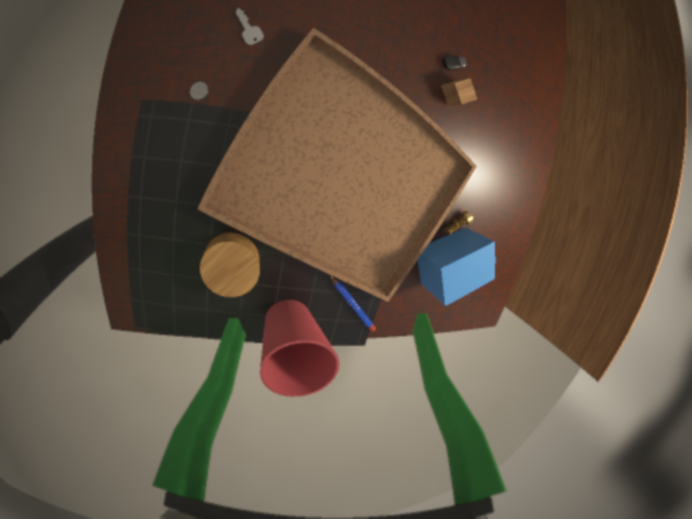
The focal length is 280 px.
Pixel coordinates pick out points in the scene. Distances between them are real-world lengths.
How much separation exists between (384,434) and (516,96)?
6.779 feet

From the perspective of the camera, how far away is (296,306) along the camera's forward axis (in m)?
0.331

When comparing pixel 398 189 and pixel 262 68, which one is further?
pixel 398 189

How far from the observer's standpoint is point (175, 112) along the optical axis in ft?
0.726

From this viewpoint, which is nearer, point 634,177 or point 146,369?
point 634,177

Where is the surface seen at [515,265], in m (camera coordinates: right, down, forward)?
(0.314, 0.011, 0.459)

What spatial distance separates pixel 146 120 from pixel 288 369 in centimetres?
32.0

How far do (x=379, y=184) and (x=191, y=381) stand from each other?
1.274 m

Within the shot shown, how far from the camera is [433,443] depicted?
83.24 inches

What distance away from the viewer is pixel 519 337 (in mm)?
1798

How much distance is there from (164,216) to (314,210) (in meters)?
0.168

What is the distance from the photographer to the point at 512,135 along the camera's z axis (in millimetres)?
349

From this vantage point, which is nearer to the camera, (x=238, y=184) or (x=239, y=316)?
(x=238, y=184)

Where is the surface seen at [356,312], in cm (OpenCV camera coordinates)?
(1.4, 7.2, 37.7)

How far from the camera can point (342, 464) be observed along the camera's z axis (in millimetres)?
1789

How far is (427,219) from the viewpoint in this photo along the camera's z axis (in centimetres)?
35.5

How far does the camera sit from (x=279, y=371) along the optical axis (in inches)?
11.96
